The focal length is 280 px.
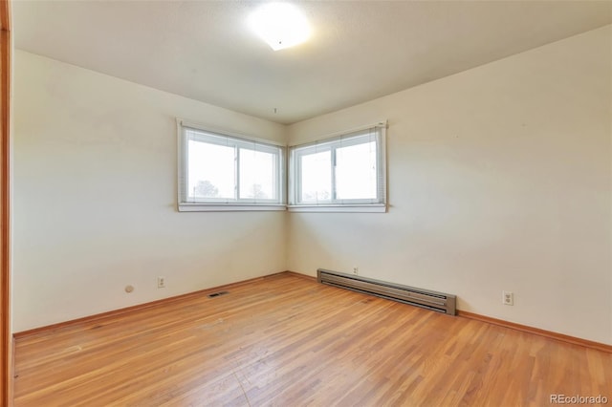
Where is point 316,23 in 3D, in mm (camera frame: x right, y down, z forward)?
(75, -1340, 2068)

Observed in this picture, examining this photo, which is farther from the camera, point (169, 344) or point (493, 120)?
point (493, 120)

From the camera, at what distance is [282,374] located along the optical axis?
183 cm

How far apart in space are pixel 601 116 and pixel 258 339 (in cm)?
325

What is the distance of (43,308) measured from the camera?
247 centimetres

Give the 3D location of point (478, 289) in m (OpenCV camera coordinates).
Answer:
(1.69, 0.84, 2.73)

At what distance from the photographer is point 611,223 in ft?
6.95

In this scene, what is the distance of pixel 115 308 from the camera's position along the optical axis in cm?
284

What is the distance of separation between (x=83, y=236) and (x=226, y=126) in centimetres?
209

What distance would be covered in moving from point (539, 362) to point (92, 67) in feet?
14.7

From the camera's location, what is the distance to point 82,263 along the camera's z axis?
268cm

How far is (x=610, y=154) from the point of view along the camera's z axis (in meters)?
2.13

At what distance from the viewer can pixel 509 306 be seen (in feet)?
8.38

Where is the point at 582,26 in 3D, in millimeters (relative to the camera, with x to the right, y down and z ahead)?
(2128, -1364, 2139)

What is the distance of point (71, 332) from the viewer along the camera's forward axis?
2.43m

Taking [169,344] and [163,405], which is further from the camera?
[169,344]

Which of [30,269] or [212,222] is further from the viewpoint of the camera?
[212,222]

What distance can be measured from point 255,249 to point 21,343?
2519 millimetres

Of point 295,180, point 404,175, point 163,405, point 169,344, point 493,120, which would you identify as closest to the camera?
point 163,405

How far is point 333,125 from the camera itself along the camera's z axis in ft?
13.2

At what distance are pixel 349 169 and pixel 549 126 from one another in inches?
82.5

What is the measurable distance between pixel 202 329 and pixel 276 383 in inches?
42.8

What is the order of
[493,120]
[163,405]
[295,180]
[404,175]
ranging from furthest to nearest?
1. [295,180]
2. [404,175]
3. [493,120]
4. [163,405]
